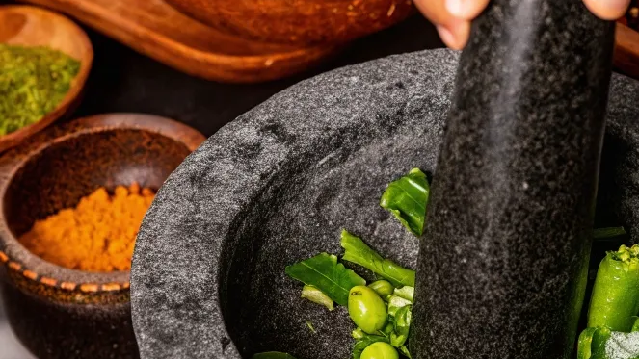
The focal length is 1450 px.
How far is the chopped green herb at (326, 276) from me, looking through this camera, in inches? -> Estimated at 16 inches.
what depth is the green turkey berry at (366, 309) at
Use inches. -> 16 inches from the camera.
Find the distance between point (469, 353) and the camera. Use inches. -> Depth: 15 inches.
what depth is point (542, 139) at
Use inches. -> That's 14 inches.
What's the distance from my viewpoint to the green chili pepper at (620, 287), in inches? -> Somewhere near 16 inches.
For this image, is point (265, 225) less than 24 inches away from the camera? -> yes
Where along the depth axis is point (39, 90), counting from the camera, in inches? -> 22 inches from the camera.
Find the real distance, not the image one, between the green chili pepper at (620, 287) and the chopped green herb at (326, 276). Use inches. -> Estimated: 3 inches.
